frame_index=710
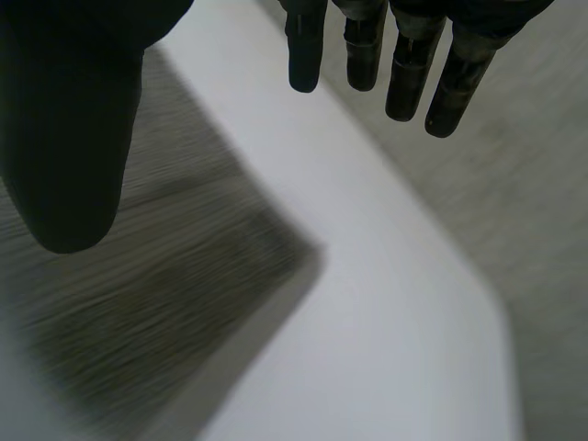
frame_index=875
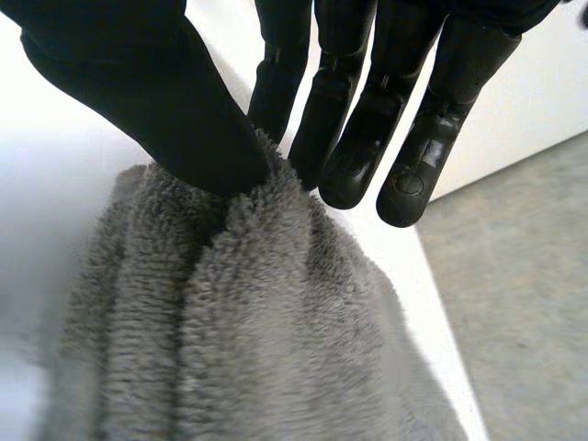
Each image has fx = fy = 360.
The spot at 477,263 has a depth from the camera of 72.0 cm.
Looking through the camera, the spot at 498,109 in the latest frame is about 66.9 cm away.
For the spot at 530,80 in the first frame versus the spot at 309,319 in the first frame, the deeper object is the spot at 530,80 in the first frame.
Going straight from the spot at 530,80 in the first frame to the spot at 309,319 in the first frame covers 48.8 cm.
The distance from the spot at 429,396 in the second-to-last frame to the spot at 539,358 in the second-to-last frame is 44.0 cm.
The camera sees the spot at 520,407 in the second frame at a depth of 55.9 cm.
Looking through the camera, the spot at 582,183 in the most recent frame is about 67.7 cm away.
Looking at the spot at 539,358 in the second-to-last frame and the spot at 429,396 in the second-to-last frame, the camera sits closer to the spot at 429,396 in the second-to-last frame.
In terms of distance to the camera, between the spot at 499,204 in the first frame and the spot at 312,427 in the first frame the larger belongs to the spot at 499,204 in the first frame.
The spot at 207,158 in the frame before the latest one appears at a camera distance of 28.9 cm.
